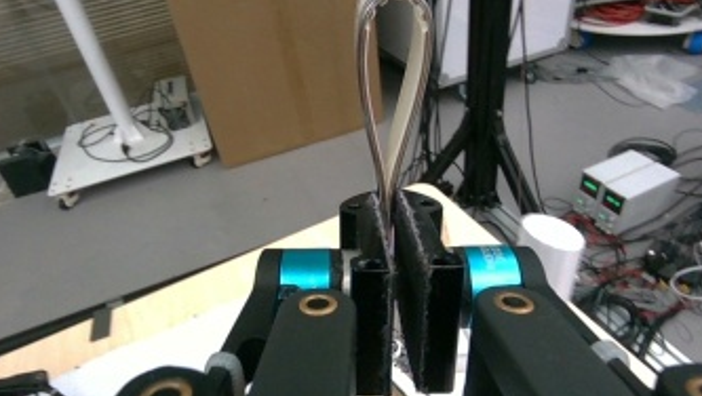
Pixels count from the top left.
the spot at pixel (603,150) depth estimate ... 173 centimeters
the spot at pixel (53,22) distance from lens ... 195 centimeters
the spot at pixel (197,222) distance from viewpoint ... 165 centimeters
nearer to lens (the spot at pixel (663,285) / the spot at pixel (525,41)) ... the spot at pixel (663,285)
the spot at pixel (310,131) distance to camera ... 196 centimeters
